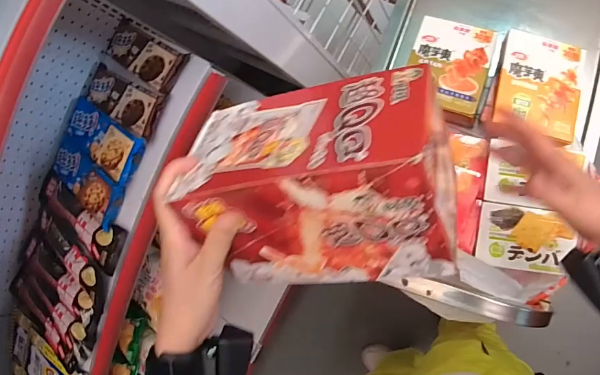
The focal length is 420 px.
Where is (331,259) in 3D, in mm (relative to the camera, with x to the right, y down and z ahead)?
(25, 57, 333)

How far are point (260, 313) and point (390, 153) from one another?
4.370ft

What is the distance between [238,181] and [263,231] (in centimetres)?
5.2

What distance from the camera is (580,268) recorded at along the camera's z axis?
318 mm

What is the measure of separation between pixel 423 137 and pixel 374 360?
132.3 centimetres

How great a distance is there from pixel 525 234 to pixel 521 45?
10.84 inches

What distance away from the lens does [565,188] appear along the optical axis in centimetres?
30.1

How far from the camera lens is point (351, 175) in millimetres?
254

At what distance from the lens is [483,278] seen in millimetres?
499

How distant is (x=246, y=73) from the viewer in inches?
60.02

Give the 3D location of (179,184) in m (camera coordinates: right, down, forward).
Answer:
(-0.098, -0.003, 0.331)

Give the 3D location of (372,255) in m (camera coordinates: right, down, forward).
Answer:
(0.053, 0.051, 0.310)

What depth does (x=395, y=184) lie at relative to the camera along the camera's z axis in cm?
25.0

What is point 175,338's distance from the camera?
1.036ft

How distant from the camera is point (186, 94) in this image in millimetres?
629

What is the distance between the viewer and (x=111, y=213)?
65.0cm
